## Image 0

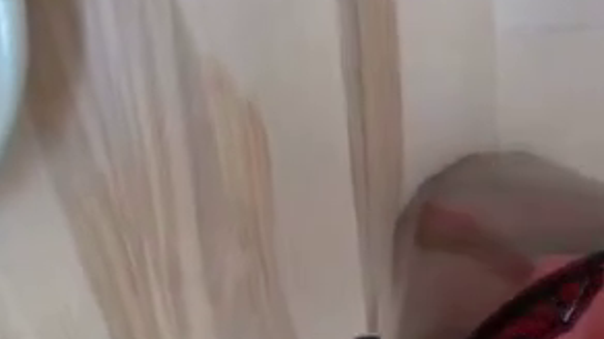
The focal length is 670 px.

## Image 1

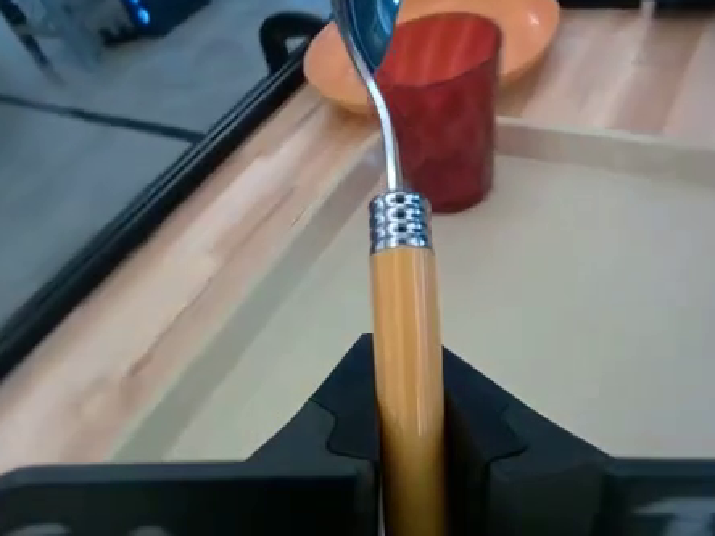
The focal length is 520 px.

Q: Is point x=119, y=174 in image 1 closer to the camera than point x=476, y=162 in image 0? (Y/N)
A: N
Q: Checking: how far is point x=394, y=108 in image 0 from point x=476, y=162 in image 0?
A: 0.030 metres
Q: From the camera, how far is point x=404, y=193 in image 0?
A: 0.206 metres
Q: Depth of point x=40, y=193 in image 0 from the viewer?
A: 0.207 metres
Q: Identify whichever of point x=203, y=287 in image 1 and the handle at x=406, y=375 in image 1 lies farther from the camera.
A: Point x=203, y=287 in image 1
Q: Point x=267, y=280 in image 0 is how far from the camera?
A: 0.213 metres
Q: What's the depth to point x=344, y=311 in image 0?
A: 0.215 metres
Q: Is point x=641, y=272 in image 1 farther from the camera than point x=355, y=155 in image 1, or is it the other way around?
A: Point x=355, y=155 in image 1
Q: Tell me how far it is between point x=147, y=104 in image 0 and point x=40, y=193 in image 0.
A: 0.043 metres
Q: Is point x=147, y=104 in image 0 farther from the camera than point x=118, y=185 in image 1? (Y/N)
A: N
